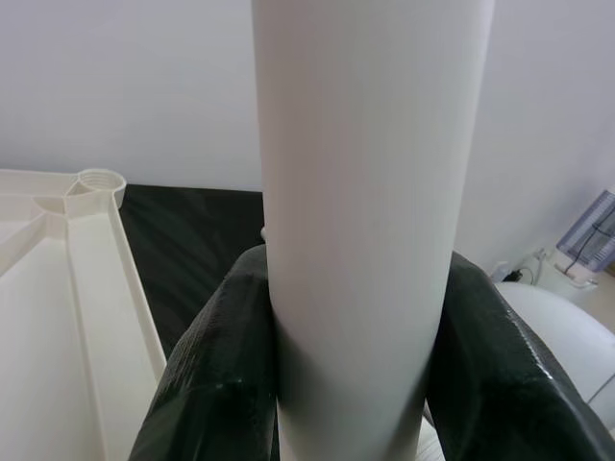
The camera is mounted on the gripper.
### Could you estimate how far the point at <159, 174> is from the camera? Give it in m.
0.551 m

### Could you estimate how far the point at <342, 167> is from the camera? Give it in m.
0.055 m

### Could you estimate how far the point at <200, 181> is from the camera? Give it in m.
0.597 m

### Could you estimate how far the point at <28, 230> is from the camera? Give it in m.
0.369 m

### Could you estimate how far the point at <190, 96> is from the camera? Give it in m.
0.513 m

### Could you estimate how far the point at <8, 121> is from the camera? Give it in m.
0.412 m

